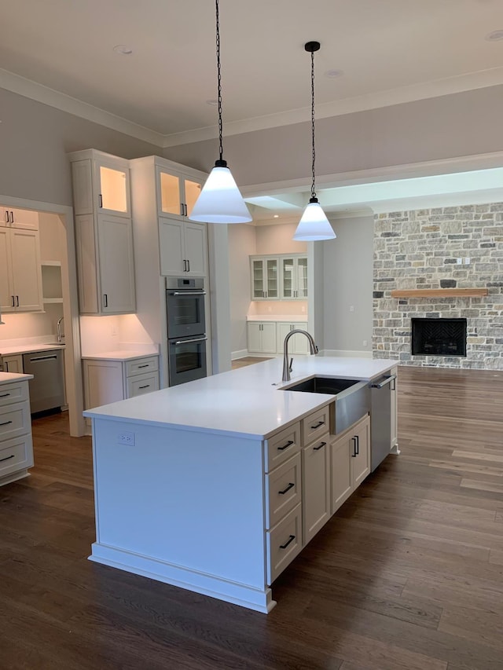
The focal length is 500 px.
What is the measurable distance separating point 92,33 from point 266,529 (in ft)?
11.7

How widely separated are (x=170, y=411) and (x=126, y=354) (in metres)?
2.66

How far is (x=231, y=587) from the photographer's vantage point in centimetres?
233

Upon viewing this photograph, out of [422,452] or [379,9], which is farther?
[422,452]

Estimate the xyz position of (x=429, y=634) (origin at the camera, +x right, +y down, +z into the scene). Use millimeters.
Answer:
(737, 1240, 2080)

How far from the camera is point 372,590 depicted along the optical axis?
2.40 meters

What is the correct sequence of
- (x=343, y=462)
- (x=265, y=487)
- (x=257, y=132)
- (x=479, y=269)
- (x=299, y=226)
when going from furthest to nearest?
(x=479, y=269) > (x=257, y=132) > (x=299, y=226) > (x=343, y=462) > (x=265, y=487)

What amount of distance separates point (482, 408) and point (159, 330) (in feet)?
12.8

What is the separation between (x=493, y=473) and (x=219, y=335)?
339 cm

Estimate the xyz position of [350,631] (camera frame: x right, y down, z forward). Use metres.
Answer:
(0.42, 1.24, 2.10)

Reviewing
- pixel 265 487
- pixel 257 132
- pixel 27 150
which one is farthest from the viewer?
pixel 257 132

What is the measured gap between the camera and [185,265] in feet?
18.4

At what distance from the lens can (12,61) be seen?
4.07 meters

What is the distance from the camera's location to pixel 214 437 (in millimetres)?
2322

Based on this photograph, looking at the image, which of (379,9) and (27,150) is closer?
(379,9)

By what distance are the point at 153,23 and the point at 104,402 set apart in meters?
3.37

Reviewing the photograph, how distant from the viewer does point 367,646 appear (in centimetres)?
201

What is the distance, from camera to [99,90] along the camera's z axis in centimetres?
468

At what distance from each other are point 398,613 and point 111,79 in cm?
453

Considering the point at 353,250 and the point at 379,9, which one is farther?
the point at 353,250

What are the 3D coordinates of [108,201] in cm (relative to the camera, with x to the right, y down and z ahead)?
(-150, -140, 526)

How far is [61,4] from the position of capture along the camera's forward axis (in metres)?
3.24

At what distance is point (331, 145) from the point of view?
518 cm
